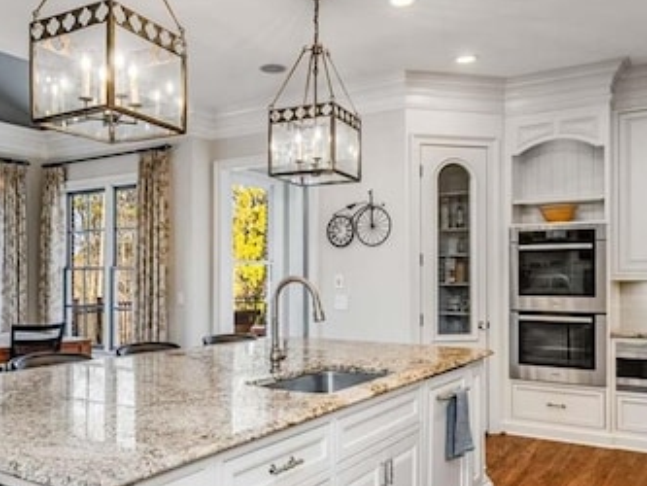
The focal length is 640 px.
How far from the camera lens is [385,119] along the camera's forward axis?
5403mm

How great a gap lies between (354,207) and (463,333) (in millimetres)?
1410

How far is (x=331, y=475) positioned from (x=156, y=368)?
42.6 inches

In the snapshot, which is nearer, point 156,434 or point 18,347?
point 156,434

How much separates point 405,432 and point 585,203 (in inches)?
133

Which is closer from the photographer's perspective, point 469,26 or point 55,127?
point 55,127

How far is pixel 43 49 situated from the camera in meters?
2.36

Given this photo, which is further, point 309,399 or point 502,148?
point 502,148

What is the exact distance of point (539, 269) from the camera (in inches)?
211

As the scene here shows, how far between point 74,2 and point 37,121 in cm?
181

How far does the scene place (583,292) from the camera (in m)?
5.14

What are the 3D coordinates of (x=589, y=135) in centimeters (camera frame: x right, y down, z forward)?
(210, -84, 519)

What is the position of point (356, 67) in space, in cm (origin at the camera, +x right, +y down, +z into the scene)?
(25, -136, 509)

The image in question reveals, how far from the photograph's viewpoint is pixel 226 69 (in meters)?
5.15

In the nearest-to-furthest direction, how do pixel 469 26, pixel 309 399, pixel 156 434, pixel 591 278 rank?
pixel 156 434
pixel 309 399
pixel 469 26
pixel 591 278

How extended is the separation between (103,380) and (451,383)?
5.57 ft

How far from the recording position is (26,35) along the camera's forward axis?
4370 millimetres

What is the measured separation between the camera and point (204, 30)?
14.2 ft

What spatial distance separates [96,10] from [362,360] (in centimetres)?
198

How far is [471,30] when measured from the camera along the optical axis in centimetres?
439

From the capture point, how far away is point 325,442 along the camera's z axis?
7.10ft

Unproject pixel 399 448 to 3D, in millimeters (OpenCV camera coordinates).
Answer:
(319, 869, 2681)

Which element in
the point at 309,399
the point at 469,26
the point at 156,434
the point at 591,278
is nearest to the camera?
the point at 156,434
